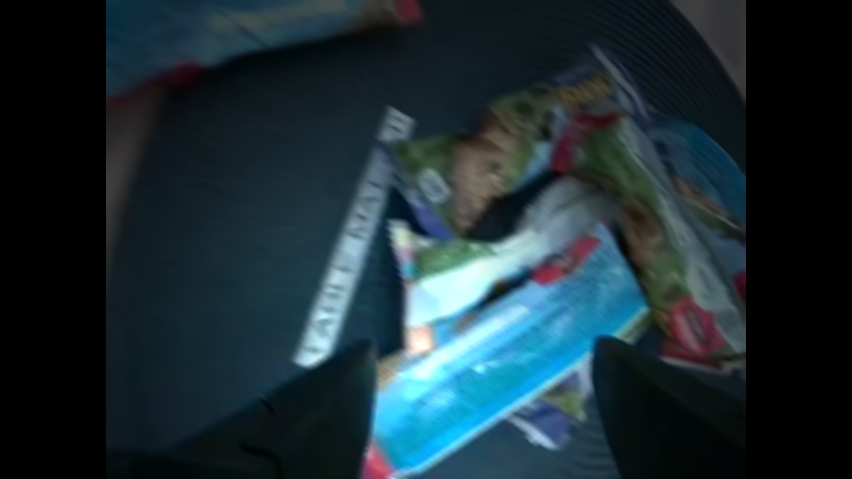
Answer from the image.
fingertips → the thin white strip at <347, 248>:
3.0 inches.
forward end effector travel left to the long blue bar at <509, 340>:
1.8 inches.
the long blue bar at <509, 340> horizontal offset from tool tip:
0.4 inches right.
